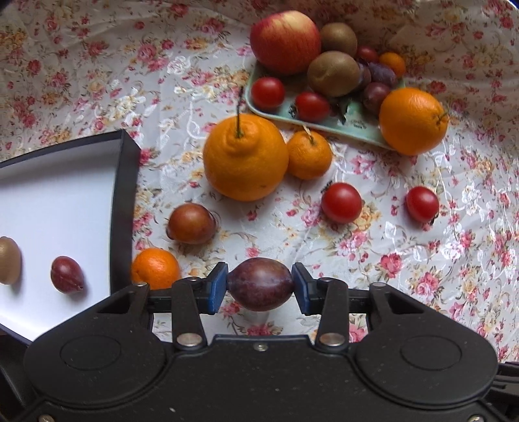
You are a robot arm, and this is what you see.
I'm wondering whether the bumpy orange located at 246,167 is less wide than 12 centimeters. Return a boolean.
true
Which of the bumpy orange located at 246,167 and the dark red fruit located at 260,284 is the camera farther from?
bumpy orange
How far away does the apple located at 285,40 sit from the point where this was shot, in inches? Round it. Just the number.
7
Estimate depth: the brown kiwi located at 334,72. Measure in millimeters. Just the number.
183
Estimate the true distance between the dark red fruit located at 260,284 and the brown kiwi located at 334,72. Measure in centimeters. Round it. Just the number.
18
